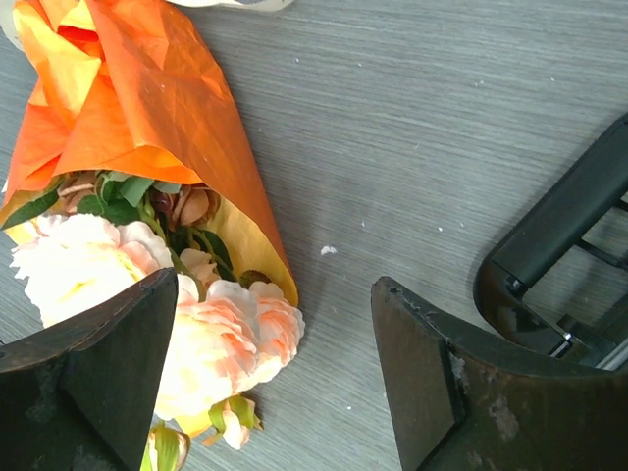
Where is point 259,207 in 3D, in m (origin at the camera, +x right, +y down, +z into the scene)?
(-0.032, -0.016, 0.243)

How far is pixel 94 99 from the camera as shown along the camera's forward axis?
25.9cm

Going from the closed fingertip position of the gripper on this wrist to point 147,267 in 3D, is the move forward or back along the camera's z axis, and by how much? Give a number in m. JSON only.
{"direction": "forward", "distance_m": 0.057}

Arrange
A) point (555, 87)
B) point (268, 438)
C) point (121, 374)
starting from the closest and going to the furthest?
1. point (121, 374)
2. point (555, 87)
3. point (268, 438)

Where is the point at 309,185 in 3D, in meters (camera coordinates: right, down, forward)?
(-0.003, -0.032, 0.278)

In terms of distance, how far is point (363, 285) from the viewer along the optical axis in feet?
0.855

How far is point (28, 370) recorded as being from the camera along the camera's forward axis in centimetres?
6.1

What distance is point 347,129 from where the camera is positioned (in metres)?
0.273

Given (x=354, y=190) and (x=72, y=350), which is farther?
(x=354, y=190)

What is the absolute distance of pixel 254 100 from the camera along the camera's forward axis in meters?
0.297

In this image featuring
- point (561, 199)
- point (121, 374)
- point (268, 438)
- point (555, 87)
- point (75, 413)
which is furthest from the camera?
point (268, 438)

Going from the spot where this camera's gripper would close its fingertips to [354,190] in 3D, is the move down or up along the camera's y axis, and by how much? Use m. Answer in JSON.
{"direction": "up", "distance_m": 0.045}

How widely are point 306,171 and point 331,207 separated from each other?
30 mm

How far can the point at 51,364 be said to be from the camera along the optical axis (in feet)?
0.220

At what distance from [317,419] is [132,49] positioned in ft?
0.796

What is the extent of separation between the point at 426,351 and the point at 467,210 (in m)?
0.166

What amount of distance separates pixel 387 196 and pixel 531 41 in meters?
0.114

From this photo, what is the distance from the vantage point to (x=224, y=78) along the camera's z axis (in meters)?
0.286

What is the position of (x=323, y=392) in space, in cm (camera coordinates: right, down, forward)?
(0.5, 9.7, 26.3)

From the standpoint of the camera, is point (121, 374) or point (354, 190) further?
point (354, 190)

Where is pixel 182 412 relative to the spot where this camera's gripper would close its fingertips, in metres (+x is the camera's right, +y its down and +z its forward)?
(-0.046, 0.065, 0.044)

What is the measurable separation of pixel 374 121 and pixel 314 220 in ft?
0.236

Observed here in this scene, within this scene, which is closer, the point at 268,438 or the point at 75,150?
the point at 75,150

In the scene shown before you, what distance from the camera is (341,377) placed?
0.260 meters

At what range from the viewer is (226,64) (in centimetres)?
30.8

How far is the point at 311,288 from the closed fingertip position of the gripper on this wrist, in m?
0.124

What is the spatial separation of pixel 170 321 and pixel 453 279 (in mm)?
164
